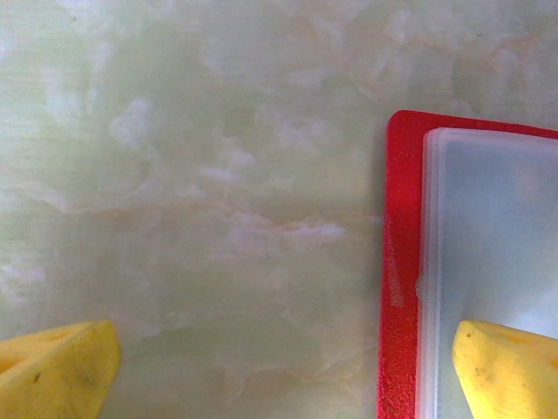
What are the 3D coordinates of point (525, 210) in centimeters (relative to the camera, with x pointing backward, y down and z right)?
(-10.6, 0.0, 7.7)

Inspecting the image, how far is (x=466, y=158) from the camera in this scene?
10.4 centimetres

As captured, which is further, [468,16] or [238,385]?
[468,16]

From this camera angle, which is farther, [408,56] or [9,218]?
[408,56]

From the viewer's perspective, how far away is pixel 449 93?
4.55 inches

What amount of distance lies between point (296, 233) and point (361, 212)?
2.2 centimetres

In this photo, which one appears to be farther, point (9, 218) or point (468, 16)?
point (468, 16)

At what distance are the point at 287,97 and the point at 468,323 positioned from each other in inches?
3.25

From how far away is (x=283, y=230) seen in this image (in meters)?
0.104

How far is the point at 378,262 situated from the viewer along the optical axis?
4.20 inches

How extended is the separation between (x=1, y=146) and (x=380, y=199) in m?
0.112

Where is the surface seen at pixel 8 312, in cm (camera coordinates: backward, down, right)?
(-9.2, 2.8, -7.3)

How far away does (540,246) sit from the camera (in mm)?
106

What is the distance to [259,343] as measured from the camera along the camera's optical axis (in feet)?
0.327

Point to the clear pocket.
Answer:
[497, 226]

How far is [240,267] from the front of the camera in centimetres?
10.1

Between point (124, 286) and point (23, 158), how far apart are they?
1.81 inches

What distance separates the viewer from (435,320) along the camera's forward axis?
101 mm
